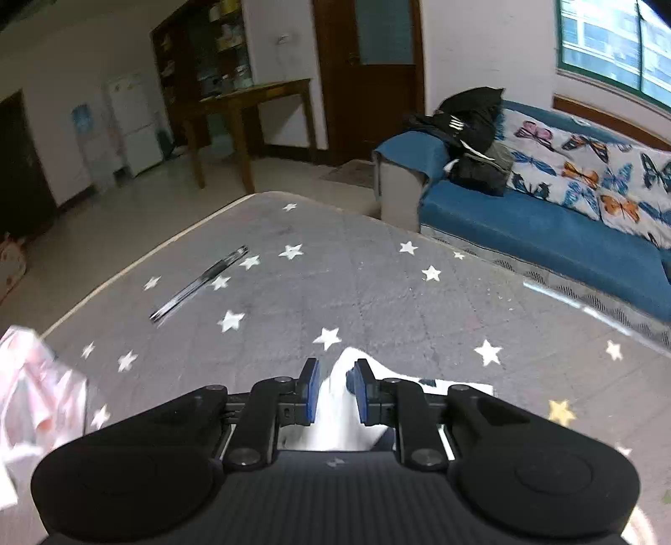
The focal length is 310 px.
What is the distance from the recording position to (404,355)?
0.245m

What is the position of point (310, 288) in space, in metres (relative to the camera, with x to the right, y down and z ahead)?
(-0.025, -0.001, 0.316)

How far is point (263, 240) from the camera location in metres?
0.397

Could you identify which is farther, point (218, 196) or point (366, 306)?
point (218, 196)

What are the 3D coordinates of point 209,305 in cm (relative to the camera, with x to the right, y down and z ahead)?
(-13.3, 1.7, 31.1)

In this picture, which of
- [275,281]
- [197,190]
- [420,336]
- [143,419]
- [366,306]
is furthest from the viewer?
[197,190]

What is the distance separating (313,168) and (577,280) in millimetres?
2175

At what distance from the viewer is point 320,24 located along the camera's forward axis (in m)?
1.666

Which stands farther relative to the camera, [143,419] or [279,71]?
[279,71]

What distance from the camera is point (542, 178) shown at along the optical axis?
1.107 metres

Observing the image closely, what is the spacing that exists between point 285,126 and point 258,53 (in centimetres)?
78.8

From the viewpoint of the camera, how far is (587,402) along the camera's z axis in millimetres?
181

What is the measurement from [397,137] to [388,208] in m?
0.303

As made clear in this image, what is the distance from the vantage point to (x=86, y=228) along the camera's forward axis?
2409 millimetres

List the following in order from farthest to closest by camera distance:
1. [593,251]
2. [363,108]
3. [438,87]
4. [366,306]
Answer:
1. [363,108]
2. [438,87]
3. [593,251]
4. [366,306]

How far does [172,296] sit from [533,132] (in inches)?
63.34

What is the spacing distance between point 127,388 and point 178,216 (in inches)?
88.14

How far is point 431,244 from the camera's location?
35.6cm

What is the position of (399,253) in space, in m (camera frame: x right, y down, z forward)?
(0.072, -0.042, 0.349)

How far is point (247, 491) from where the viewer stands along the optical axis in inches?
1.80

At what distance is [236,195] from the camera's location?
2.259 m

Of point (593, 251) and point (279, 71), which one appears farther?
point (279, 71)

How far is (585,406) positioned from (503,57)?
1.866 meters
